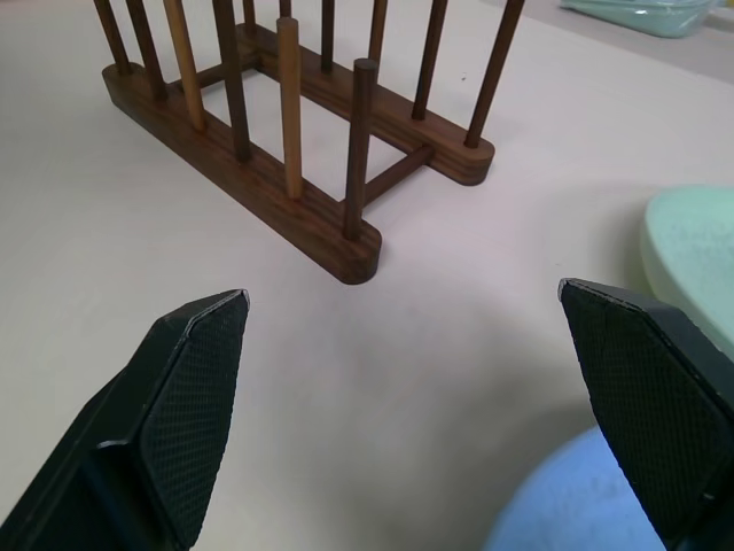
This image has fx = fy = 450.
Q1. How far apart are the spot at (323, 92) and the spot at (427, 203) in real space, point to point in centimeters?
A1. 11.3 centimetres.

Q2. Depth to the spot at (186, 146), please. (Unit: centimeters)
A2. 24.4 centimetres.

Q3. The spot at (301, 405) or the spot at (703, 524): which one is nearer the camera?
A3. The spot at (703, 524).

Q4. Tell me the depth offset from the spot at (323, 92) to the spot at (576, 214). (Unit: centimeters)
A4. -5.2 centimetres.

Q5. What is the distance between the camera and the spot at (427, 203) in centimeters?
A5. 24.7 centimetres.

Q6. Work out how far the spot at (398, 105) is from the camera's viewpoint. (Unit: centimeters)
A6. 28.0 centimetres.

